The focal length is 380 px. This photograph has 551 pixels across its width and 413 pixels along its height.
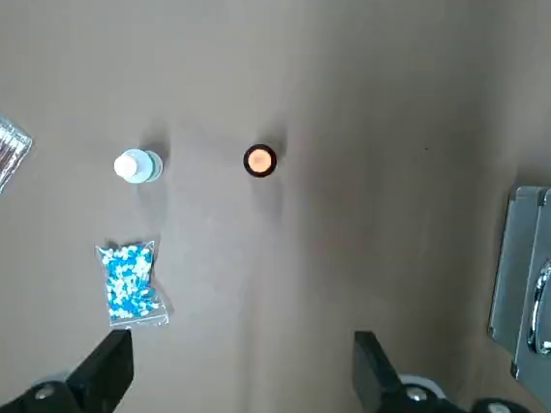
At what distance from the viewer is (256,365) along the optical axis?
0.600 m

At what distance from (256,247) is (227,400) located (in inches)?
10.32

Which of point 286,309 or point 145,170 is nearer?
point 145,170

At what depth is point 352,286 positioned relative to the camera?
1.944 feet

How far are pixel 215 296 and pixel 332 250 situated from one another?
19.7cm

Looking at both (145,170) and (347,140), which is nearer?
(145,170)

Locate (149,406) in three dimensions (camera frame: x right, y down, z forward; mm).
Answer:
(-207, 330, 600)

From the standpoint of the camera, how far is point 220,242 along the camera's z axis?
0.578 m

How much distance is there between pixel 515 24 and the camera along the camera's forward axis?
0.561 meters

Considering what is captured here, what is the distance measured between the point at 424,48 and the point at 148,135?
0.427 metres

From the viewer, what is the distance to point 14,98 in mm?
544

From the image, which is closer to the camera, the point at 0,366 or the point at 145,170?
the point at 145,170

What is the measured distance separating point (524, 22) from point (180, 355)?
28.55 inches

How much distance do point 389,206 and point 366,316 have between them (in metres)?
0.179

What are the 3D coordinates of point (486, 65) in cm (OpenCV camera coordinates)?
(31.2, -20.9, 56.5)

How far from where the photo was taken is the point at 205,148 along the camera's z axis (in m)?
0.563

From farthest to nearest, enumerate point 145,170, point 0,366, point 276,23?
point 0,366, point 276,23, point 145,170

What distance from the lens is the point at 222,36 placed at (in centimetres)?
54.7

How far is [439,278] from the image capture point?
596mm

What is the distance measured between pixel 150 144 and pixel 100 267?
0.208 m

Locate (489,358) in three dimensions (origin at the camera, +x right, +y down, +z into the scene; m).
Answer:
(0.349, 0.249, 0.612)

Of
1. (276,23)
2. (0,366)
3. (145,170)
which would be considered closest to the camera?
(145,170)

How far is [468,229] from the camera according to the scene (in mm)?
590
